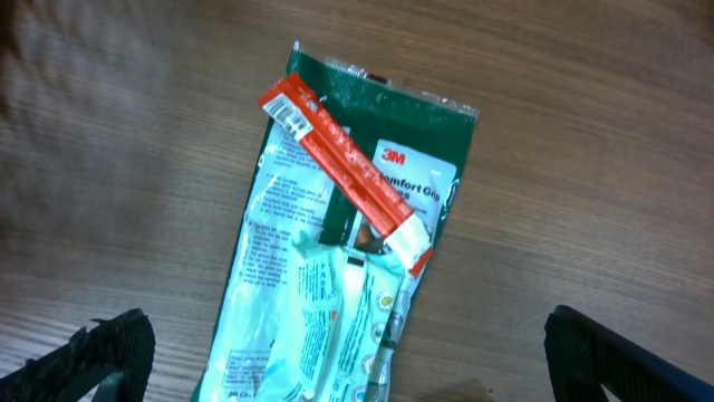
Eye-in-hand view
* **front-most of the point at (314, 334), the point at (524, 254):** The point at (314, 334).
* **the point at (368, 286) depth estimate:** 22 centimeters.
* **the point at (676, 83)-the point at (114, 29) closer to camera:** The point at (114, 29).
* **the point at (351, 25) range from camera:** 26 centimeters.
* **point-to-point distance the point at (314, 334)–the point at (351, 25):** 21 centimeters.
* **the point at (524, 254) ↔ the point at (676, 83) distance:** 19 centimeters.
